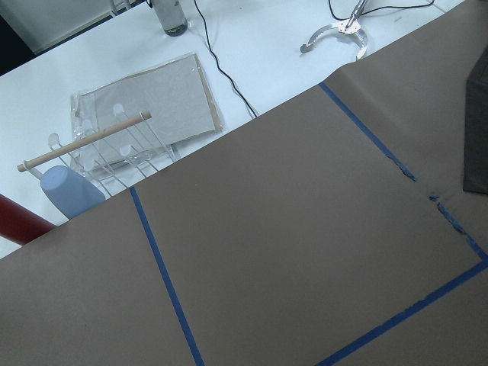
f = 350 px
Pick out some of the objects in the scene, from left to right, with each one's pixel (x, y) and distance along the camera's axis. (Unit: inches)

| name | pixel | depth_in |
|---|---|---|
| red cylinder | [18, 224] | 24.7 |
| blue plastic cup | [73, 194] | 24.5 |
| clear glass bottle | [170, 14] | 36.7 |
| clear plastic wrapped package | [177, 94] | 34.0 |

